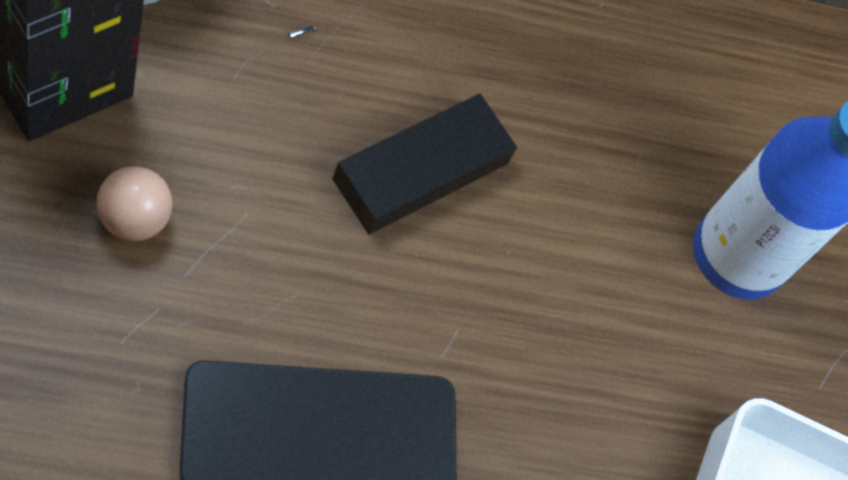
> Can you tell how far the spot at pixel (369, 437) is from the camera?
About 94.5 cm
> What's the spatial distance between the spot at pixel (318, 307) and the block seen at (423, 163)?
About 10.9 cm
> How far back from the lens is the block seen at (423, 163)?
About 100.6 cm
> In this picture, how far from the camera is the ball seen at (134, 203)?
About 93.8 cm
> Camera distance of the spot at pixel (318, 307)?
About 98.0 cm
